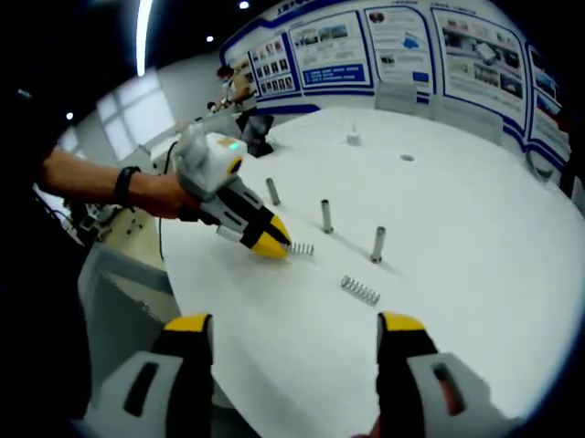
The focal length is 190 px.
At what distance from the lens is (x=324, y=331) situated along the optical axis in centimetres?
19.2

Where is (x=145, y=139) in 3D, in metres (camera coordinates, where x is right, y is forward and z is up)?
(-3.204, 2.850, 1.863)

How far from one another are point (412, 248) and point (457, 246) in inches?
3.28

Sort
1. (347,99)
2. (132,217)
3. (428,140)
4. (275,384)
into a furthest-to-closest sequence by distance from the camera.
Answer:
(132,217) > (347,99) > (428,140) > (275,384)

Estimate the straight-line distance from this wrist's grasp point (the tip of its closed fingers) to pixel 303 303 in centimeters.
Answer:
10.3

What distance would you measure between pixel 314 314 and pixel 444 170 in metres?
0.46

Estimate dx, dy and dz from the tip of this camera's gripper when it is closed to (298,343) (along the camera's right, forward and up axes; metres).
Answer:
(-0.001, 0.061, -0.070)

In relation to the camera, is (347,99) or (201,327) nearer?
(201,327)

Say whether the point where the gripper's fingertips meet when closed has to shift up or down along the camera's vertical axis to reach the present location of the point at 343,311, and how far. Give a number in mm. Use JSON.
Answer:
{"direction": "down", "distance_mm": 38}

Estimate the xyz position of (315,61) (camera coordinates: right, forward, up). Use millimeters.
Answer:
(269, 1870, 2223)

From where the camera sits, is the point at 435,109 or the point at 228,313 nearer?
the point at 228,313

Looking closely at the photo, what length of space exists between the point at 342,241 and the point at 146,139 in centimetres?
456.9

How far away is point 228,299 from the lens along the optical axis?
245 mm

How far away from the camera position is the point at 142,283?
0.26 meters

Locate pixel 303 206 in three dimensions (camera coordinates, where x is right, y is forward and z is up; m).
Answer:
(0.013, 0.360, 0.037)

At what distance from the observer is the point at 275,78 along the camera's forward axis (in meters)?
2.54

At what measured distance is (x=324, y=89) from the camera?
215.3 centimetres

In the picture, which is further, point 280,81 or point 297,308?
point 280,81

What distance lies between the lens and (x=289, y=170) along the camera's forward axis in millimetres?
483

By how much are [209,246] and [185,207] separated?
0.448ft

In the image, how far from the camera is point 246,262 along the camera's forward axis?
29.0cm

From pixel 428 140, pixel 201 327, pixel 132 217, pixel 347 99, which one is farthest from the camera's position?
pixel 132 217

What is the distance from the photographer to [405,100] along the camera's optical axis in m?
1.33

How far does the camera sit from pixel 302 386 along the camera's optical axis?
148mm

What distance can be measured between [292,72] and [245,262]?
3099 mm

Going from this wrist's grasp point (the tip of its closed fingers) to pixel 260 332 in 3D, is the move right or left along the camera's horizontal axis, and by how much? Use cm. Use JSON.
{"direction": "left", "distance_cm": 4.6}

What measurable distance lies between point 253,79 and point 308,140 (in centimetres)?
350.7
